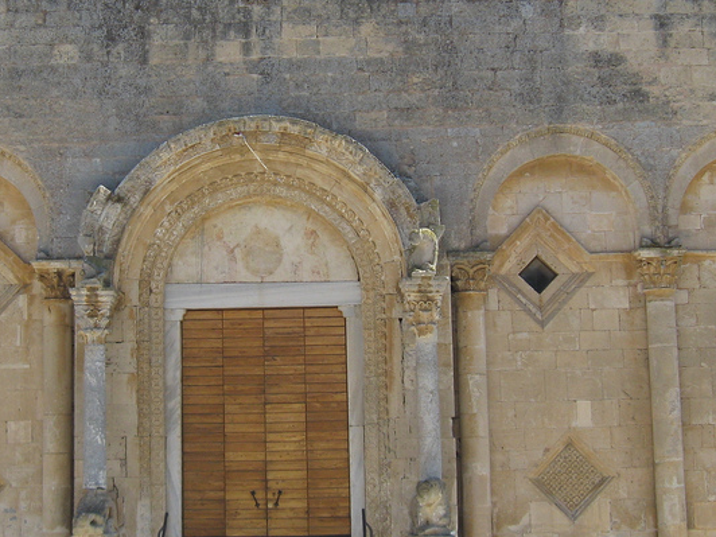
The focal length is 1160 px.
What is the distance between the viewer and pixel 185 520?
12.0 meters

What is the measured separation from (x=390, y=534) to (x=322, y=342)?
207 cm

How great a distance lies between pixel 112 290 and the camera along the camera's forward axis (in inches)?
452

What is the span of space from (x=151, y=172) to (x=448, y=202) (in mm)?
3118

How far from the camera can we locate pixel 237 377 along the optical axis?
12.2 m

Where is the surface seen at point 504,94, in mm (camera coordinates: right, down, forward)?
(1543, -1849, 12437)

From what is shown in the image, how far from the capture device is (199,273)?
1230 centimetres

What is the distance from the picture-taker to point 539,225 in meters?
12.5

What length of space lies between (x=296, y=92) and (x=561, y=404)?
428cm

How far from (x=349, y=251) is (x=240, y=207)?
4.16ft

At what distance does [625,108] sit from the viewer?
495 inches

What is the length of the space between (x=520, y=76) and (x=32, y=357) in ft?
19.6

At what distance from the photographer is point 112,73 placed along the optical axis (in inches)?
479

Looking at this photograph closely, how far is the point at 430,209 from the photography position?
38.1 ft

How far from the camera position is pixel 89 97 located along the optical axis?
12.1m

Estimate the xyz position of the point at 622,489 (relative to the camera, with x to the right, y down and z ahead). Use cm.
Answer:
(269, 226, 1227)

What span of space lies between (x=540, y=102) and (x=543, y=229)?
1345 mm

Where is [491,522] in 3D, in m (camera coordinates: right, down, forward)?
(1.34, 2.57, 12.01)
